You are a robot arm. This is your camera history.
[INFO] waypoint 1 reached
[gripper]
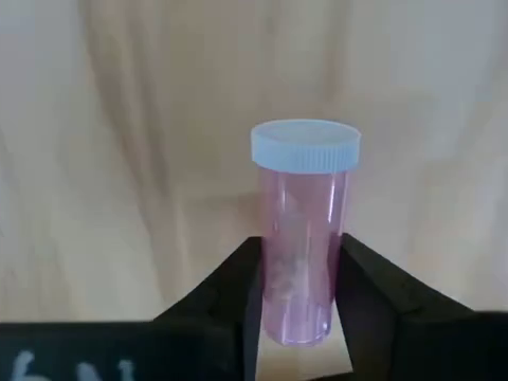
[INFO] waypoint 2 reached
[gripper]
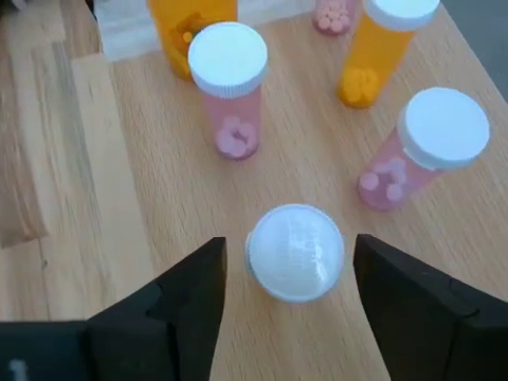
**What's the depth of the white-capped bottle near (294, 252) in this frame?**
The camera is 0.091 m from the white-capped bottle near (294, 252).

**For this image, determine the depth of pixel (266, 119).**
0.175 m or so.

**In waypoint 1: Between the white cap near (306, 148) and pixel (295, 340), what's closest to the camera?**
The white cap near (306, 148) is closer.

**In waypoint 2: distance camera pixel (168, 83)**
I'd estimate 0.182 m.

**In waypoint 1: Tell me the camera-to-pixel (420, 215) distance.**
0.136 m or so.

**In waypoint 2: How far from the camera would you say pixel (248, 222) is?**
I'd estimate 0.157 m.

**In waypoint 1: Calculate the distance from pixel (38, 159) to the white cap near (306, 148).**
Just about 0.080 m.

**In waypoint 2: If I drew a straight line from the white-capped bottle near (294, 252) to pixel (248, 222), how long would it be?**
About 0.068 m, straight-line.

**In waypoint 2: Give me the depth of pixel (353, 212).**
Roughly 0.159 m.

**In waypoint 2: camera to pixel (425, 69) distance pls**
Maybe 0.185 m.

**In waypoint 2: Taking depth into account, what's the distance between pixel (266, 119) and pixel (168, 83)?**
About 0.056 m apart.

